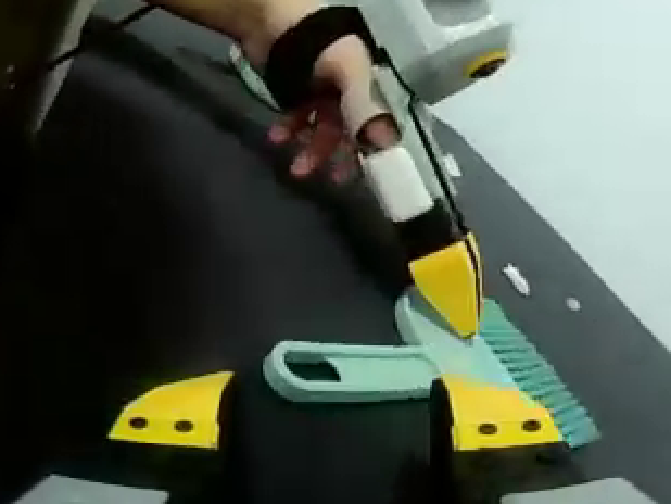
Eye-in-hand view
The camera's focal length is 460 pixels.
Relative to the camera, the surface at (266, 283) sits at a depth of 19.4 cm.
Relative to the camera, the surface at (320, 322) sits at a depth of 19.2 cm.
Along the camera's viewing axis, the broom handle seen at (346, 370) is 16.7 cm out.
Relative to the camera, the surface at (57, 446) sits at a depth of 9.3 cm.
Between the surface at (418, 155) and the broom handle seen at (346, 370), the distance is 10.7 cm.
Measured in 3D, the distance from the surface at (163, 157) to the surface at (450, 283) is 15.5 cm.
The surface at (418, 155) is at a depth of 21.3 cm.
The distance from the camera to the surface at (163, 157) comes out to 22.2 cm.
